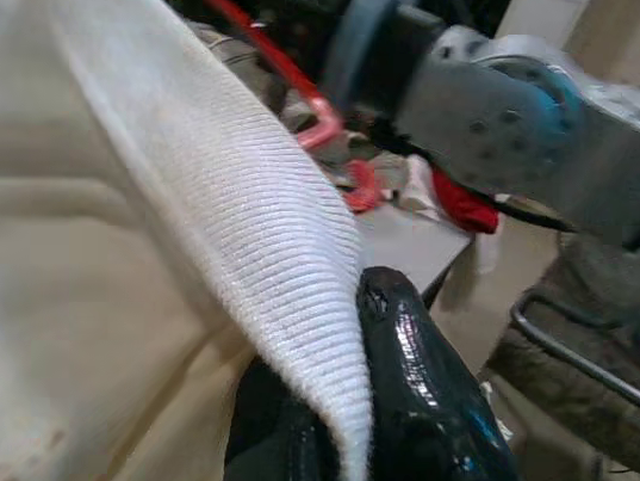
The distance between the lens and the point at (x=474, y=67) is 17.3cm.
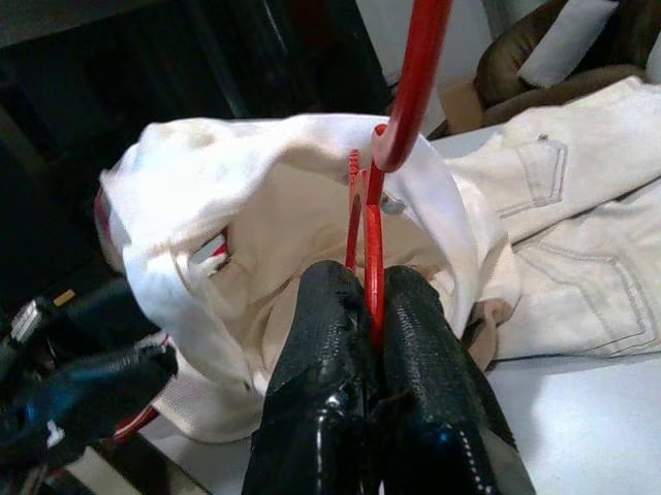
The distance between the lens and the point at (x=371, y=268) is 8.3cm.
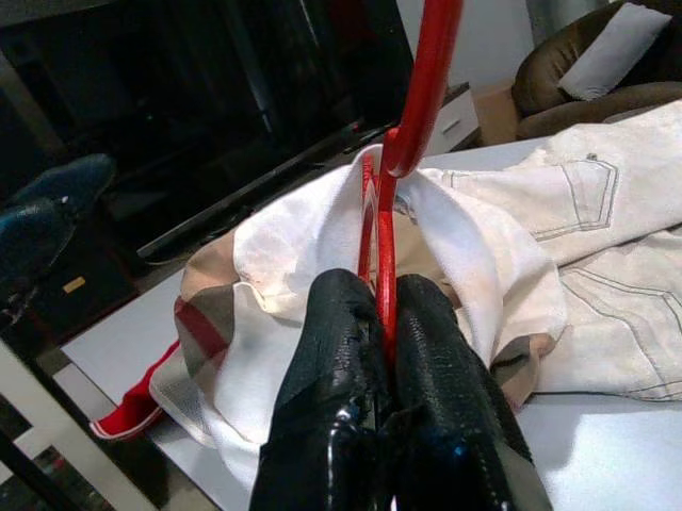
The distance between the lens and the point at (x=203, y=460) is 33.8cm.
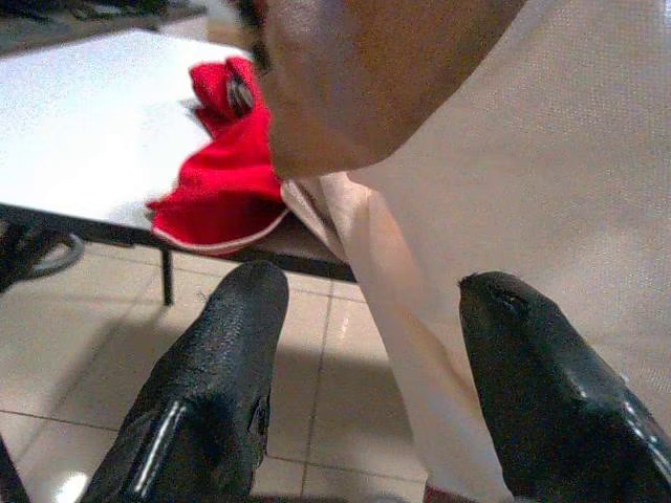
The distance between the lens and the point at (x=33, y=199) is 29.9cm.
